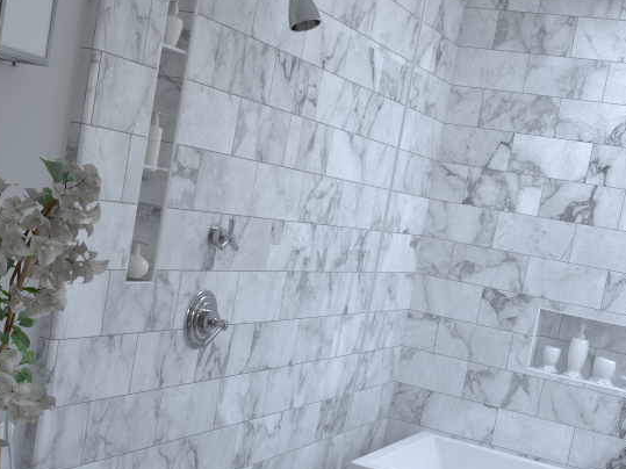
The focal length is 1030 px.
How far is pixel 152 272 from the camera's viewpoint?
5238mm

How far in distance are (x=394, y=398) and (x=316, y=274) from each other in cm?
96

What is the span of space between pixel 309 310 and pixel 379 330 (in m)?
0.61

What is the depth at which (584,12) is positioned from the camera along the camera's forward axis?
688cm

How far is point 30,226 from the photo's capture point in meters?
1.77

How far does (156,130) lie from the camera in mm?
5631

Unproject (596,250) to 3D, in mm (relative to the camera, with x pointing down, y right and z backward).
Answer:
(96, 1665, -6125)

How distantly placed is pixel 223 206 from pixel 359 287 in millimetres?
971

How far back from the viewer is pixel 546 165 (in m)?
6.48

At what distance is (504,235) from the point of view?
6346 millimetres

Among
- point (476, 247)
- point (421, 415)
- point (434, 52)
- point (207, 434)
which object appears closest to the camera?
point (207, 434)

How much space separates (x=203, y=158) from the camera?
5.61 meters

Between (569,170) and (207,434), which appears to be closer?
(207,434)

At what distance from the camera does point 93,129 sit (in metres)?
2.29

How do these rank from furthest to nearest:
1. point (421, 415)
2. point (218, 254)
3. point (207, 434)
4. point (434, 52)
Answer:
point (434, 52) > point (421, 415) > point (218, 254) > point (207, 434)

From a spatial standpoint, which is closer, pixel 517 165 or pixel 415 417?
pixel 415 417

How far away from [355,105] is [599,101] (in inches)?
61.7

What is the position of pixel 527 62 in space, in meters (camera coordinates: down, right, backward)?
(-1.11, 1.39, -6.85)

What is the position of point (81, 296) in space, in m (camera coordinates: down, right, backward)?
(0.31, -1.15, -5.10)

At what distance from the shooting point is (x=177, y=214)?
5.42 metres

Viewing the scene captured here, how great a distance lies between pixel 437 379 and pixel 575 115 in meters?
1.91

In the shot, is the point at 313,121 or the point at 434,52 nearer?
the point at 313,121

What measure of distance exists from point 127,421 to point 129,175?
135 centimetres
